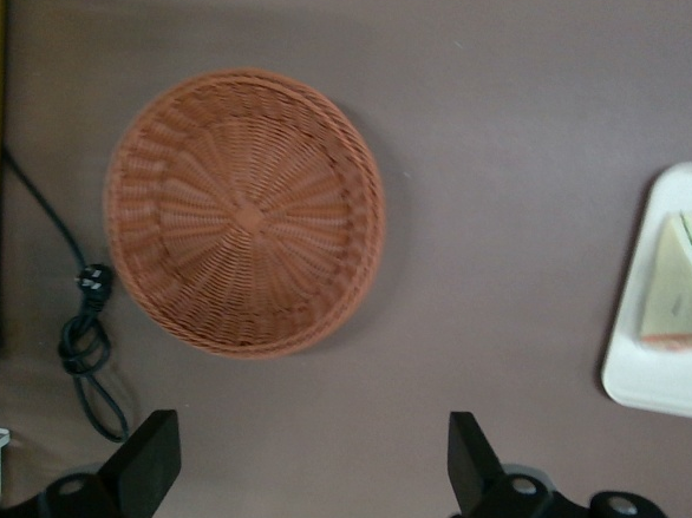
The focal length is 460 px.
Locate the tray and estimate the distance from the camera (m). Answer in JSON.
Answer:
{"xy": [667, 389], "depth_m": 0.498}

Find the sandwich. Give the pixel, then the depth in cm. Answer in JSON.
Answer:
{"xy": [685, 292], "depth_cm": 43.0}

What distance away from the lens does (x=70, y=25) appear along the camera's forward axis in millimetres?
511

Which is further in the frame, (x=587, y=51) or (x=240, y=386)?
(x=240, y=386)

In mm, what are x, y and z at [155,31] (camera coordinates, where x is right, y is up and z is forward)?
(-206, 247, 502)

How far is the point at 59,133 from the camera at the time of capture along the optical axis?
529 millimetres

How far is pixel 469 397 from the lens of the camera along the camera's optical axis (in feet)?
1.724

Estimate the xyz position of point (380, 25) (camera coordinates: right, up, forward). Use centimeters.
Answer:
(3.6, 24.2, 47.8)

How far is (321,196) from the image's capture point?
49.3 cm

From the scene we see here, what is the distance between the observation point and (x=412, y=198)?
0.499 metres

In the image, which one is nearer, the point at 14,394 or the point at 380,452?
the point at 380,452

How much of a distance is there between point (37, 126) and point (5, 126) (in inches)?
1.53

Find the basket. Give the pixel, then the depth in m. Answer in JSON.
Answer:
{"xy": [245, 212], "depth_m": 0.506}

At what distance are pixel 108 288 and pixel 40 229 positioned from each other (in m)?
0.112

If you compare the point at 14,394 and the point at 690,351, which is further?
the point at 14,394

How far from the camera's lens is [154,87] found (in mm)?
510

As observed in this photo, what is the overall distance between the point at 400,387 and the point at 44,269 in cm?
45.1

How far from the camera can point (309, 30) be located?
1.594 ft

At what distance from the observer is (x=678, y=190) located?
0.471m

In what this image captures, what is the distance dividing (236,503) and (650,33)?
705 millimetres
